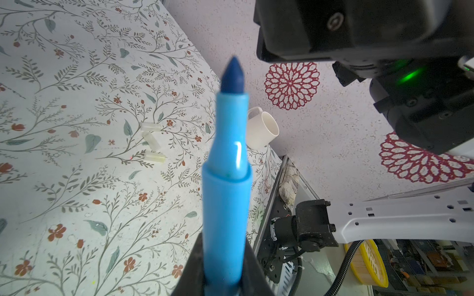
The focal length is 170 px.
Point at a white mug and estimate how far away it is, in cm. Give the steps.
Position in the image: (262, 126)
Edge pixels: (261, 147), (264, 111)
Apparent size = sqrt((264 - 261)**2 + (147 - 111)**2) = 36 px
Actual size ~ 10.6 cm
Distance = focal length * actual size / apparent size = 170 * 10.6 / 36 = 50.1 cm
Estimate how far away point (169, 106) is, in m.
0.384
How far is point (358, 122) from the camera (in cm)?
51.5
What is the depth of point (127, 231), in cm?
23.8
